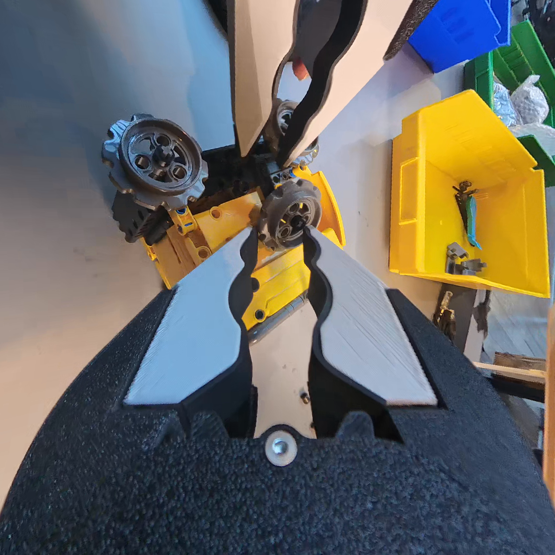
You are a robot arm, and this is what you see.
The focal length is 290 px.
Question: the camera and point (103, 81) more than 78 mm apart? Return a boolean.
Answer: true

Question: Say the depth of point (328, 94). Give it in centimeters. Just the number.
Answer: 12.1

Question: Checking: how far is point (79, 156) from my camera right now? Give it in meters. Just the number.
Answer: 0.187

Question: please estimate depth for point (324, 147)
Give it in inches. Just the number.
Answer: 12.4

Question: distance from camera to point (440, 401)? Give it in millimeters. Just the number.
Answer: 64

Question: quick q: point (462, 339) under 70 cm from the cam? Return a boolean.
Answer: true

